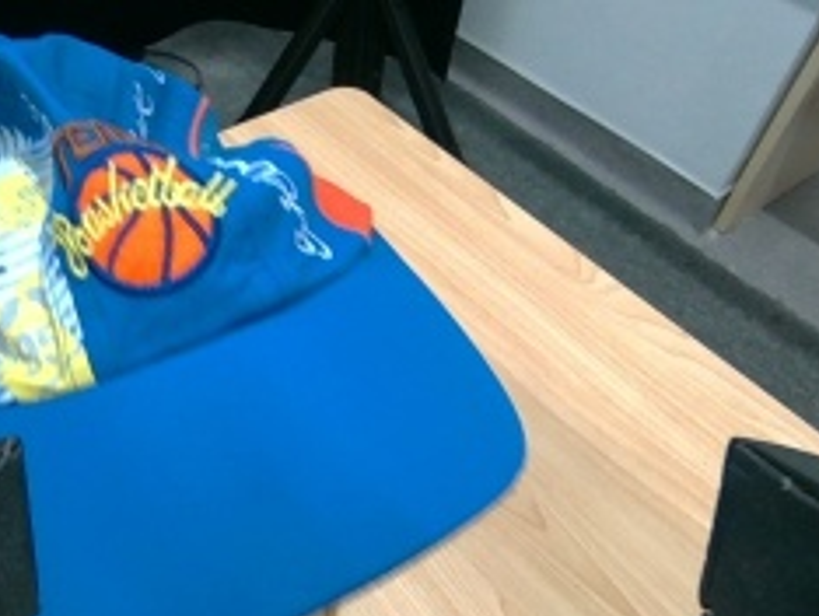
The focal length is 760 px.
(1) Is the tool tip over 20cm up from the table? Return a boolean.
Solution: true
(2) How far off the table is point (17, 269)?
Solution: It's 24.2cm up.
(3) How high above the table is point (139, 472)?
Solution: Its height is 23.6cm.
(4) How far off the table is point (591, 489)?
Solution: Its height is 0.0cm.
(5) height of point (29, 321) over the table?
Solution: Its height is 23.8cm.
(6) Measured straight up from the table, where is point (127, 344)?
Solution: Its height is 24.3cm.
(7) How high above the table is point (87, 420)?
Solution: Its height is 23.4cm.
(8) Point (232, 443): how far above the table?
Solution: It's 24.0cm up.
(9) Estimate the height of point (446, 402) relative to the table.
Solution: It's 23.2cm up.
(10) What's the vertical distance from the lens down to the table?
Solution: It's 37.4cm up.
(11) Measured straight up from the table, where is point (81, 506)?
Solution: Its height is 23.1cm.
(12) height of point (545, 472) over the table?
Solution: Its height is 0.0cm.
